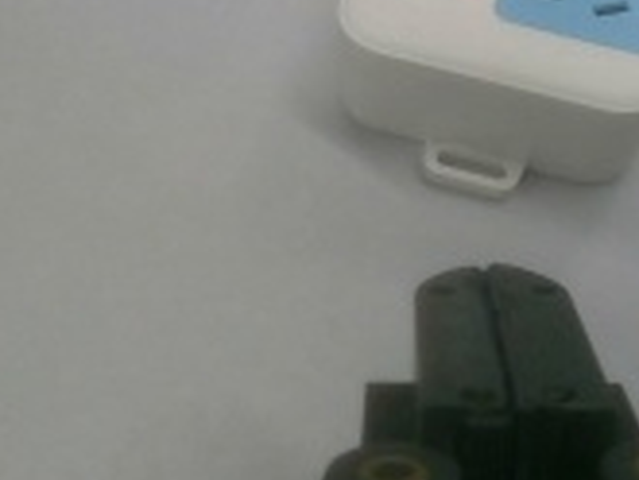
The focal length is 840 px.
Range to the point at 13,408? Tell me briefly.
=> 168 mm, roughly.
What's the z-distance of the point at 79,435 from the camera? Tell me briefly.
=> Its depth is about 165 mm.
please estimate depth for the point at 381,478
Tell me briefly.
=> Around 73 mm.
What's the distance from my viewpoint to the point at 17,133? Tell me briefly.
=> It's 198 mm away.
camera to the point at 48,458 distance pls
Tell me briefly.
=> Roughly 163 mm from the viewpoint.
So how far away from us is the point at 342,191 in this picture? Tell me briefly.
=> The camera is 188 mm from the point at 342,191.
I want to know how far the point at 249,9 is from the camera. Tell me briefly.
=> It's about 214 mm away.
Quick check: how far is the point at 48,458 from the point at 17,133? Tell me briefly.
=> Just about 76 mm.
